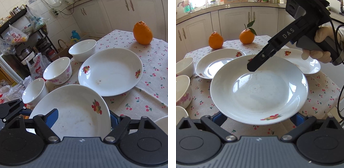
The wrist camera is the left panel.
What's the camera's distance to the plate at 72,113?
about 17.0 cm
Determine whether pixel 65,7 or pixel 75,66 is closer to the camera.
pixel 75,66
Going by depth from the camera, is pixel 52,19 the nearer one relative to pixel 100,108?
no
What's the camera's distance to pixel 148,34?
about 25.9 cm
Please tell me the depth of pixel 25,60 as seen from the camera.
about 115.9 cm
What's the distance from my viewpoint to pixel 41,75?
about 119.3 cm
